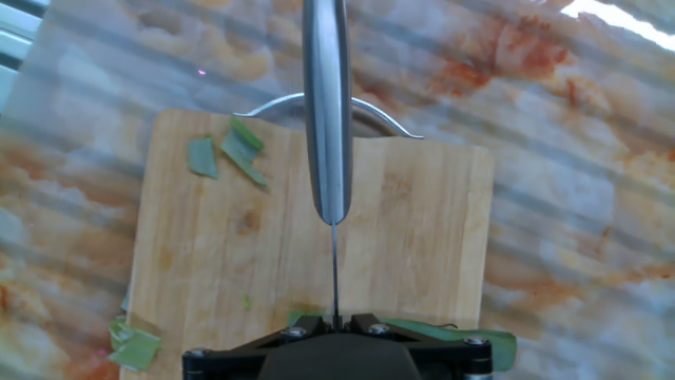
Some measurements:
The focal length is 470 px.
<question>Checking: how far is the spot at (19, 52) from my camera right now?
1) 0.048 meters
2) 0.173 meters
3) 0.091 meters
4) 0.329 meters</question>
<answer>4)</answer>
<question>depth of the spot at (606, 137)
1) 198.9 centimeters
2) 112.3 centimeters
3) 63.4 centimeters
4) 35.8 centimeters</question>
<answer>4)</answer>
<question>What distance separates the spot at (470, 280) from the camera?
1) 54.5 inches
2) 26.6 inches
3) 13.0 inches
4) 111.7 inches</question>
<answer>3)</answer>
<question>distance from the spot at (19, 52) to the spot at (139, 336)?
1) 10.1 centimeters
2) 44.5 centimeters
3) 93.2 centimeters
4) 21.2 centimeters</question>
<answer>4)</answer>
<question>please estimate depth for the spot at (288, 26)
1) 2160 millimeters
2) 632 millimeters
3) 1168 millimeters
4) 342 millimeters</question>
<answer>4)</answer>
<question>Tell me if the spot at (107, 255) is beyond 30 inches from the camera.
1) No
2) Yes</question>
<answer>1)</answer>
